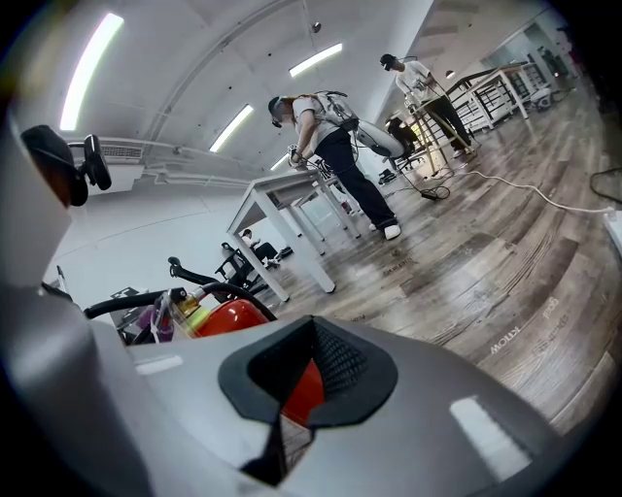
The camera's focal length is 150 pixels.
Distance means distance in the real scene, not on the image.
Query: distance from pixel (387,223) to pixel (441,175)? Tell me briefly.
Result: I get 1.01 meters.
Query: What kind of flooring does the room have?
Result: Wood-look planks
Query: Let me check the distance from the point at (227,315) to pixel (237,149). Tell me briefly.
Result: Just about 5.25 meters.
Query: At what distance from the camera does the point at (227,315) appear? Tell me briefly.
Result: Approximately 0.12 meters.
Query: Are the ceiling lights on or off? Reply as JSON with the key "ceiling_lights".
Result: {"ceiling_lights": "on"}
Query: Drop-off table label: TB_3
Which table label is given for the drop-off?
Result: The drop-off table label is TB_3.
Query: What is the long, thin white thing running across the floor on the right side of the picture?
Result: It is a white cable.
Query: What is the true 3D distance from pixel (187,168) to pixel (205,162)? Tell me briefly.
Result: Approximately 0.62 meters.
